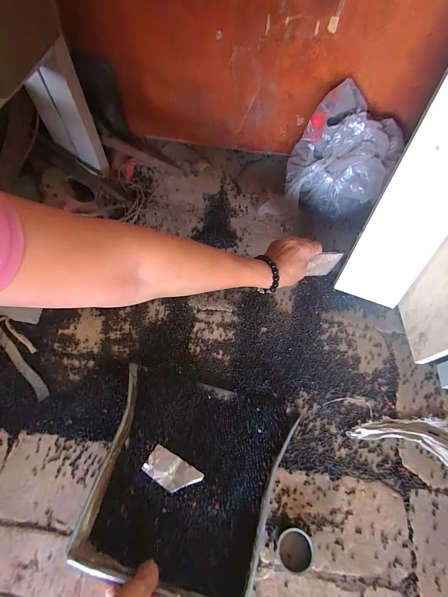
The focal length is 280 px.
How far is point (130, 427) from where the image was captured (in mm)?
406

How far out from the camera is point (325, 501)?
0.396 m

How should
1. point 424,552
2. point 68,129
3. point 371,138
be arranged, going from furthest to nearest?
1. point 68,129
2. point 371,138
3. point 424,552

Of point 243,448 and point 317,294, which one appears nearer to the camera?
point 243,448

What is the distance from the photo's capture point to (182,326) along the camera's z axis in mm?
499

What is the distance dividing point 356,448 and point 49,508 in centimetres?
44.6

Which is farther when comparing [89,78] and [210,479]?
[89,78]

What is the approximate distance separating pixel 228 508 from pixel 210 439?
0.084 m

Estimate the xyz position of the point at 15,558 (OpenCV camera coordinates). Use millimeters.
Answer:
(-267, 334, 360)

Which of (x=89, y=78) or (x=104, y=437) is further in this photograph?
(x=89, y=78)

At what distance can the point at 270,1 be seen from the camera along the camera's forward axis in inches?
16.84

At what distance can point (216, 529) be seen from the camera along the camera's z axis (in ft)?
1.165

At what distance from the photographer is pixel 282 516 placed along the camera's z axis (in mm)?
387

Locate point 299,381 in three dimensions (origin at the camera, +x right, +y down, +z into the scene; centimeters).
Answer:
(12.3, 13.6, 45.8)

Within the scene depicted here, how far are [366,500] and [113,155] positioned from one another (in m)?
0.793

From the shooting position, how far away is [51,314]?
49.1 centimetres

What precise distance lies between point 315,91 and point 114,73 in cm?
39.2

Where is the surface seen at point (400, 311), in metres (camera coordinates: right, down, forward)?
(0.314, 0.023, 0.501)

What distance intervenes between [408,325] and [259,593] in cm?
44.4

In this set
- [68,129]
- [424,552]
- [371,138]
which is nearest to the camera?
[424,552]

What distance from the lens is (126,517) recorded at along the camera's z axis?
0.359 meters

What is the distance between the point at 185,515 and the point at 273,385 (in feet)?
0.685

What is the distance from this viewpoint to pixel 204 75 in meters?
0.529
